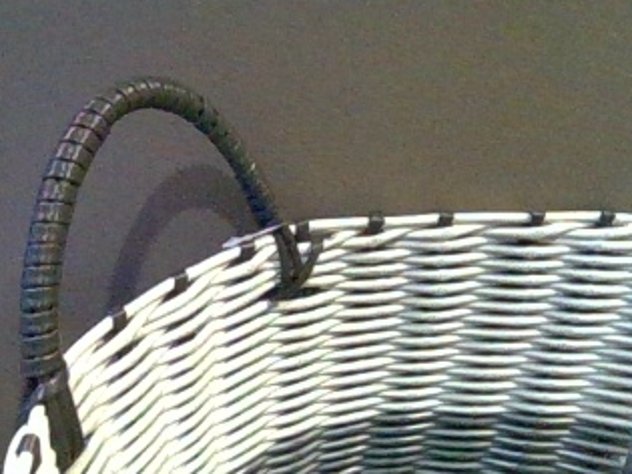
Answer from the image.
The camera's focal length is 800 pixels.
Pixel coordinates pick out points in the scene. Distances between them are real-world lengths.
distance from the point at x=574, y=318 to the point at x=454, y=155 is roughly 10.9 centimetres
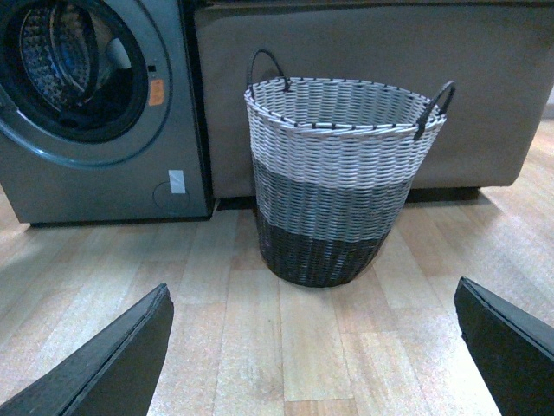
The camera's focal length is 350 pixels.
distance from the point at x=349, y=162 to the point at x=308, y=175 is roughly 8.0 centimetres
